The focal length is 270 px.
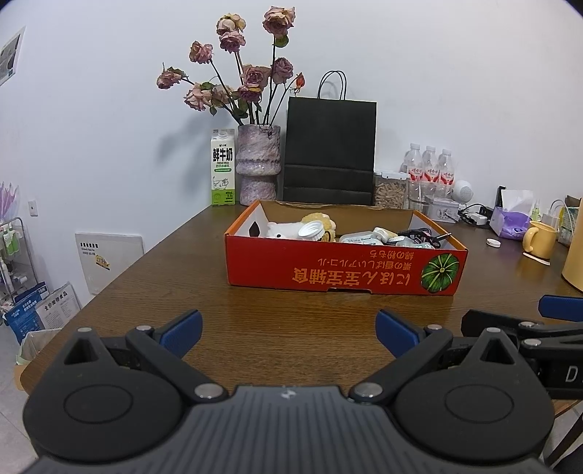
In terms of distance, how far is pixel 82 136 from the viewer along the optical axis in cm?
84.6

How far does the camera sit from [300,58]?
724 mm

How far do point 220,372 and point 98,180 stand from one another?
1083 mm

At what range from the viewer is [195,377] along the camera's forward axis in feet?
0.209

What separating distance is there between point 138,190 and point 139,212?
0.286 ft

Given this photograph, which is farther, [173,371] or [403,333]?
[403,333]

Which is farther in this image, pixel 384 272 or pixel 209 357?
pixel 384 272

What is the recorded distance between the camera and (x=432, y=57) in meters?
0.672

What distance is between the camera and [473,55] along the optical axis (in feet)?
2.091

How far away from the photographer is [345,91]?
0.753 metres

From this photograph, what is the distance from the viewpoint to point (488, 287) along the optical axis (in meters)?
0.357

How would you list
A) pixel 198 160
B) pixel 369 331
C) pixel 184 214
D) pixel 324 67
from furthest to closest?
pixel 184 214, pixel 198 160, pixel 324 67, pixel 369 331

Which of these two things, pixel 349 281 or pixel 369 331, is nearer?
pixel 369 331

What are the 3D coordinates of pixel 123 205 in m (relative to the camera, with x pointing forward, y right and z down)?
(0.944, -0.670, -0.157)

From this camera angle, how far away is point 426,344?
8.1 cm

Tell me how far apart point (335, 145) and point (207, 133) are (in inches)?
17.01

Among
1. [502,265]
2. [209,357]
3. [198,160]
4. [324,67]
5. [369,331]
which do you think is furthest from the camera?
[198,160]

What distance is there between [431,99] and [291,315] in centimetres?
85.4

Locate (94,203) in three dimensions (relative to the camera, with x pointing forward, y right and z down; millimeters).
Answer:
(948, -845, -177)

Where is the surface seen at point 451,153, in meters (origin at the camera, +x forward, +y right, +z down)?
(0.786, 0.562, -0.314)

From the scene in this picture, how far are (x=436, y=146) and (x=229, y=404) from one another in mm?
966

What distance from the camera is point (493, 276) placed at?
0.393 meters

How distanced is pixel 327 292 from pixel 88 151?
113.5 cm
